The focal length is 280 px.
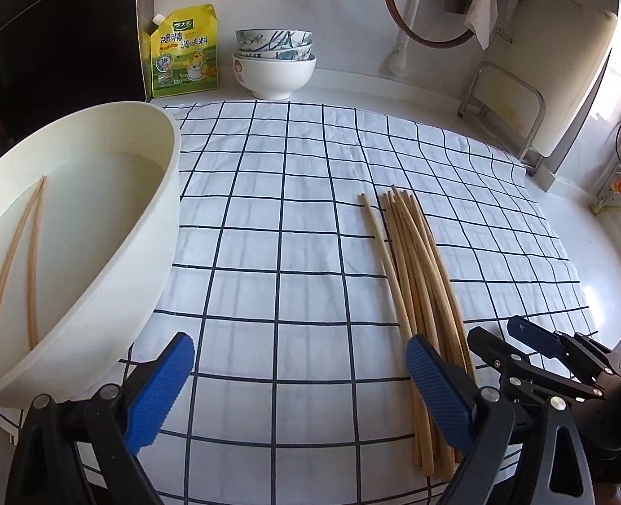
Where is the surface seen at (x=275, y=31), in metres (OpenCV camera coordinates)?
(-0.045, -0.300, 0.283)

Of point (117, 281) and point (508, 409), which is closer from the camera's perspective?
point (508, 409)

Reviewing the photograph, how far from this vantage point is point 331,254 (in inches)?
8.27

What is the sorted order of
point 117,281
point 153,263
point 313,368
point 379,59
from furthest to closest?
point 379,59 > point 313,368 > point 153,263 > point 117,281

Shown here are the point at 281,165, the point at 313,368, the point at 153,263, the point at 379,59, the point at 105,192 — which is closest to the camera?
the point at 153,263

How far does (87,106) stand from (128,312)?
0.49 m

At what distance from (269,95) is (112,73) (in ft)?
0.94

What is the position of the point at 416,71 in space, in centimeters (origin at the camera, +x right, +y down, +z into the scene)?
(22.5, -37.9, 45.4)

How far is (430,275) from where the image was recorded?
20.0 cm

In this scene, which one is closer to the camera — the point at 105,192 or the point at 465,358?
the point at 465,358

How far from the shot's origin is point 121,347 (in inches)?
4.64

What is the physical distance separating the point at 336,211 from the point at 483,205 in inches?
8.00

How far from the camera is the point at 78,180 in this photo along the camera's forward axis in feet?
0.64

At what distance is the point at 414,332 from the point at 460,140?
340 mm

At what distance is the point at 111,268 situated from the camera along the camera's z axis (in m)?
0.09

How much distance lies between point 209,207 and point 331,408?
7.27 inches

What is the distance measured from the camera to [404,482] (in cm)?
11.2

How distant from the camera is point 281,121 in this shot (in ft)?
1.08

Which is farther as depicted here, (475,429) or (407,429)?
(407,429)

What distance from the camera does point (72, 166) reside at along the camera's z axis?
20.7cm

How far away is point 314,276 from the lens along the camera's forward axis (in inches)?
7.74

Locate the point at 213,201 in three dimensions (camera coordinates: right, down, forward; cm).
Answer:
(-8.6, -4.6, 23.1)

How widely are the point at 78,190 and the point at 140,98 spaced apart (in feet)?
0.92
